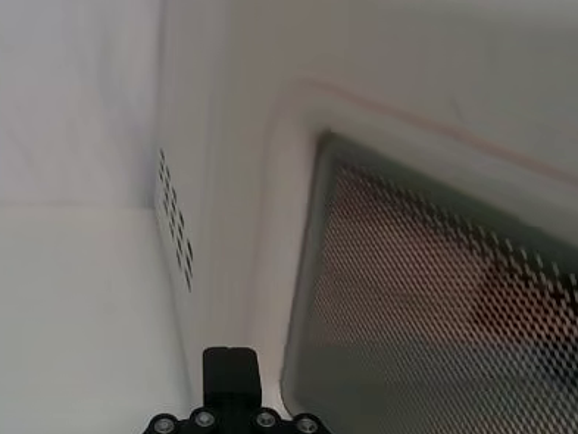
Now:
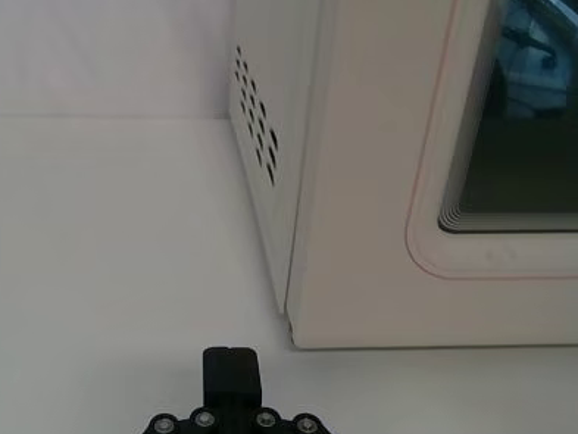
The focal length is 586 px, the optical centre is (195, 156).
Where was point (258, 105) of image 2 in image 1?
[178, 213]
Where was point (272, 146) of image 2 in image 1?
[189, 256]
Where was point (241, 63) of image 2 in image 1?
[164, 168]
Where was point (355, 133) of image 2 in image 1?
[249, 263]
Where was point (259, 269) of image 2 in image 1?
[178, 359]
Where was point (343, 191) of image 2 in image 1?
[241, 308]
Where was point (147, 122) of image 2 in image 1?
[79, 213]
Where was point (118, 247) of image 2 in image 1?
[51, 340]
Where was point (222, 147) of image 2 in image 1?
[148, 239]
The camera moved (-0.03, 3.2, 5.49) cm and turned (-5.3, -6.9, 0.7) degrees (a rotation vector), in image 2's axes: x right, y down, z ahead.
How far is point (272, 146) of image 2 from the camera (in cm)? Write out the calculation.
In image 1: (189, 256)
Lens distortion: small
Corrected for the turn = (189, 256) rotated by (5.3, 6.9, -0.7) degrees = (260, 201)
Shift in y = 201 - 146 = 55 px
Pixels from centre = 201 - 156 = 45 px
Depth = (focal length * move down - pixels from centre * move ahead) / shift = (586 * 3.2 - 45 * 5.49) / 55 = (1875.2 - 247.05) / 55 = 1628.15 / 55 = 29.6 cm
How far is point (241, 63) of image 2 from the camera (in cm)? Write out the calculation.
In image 1: (164, 168)
Lens distortion: small
Corrected for the turn = (164, 168) rotated by (5.3, 6.9, -0.7) degrees = (235, 114)
Shift in y = 114 - 63 = 51 px
Pixels from centre = 114 - 156 = -42 px
Depth = (focal length * move down - pixels from centre * move ahead) / shift = (586 * 3.2 - (-42) * 5.49) / 51 = (1875.2 - (-230.58)) / 51 = 2105.78 / 51 = 41.3 cm
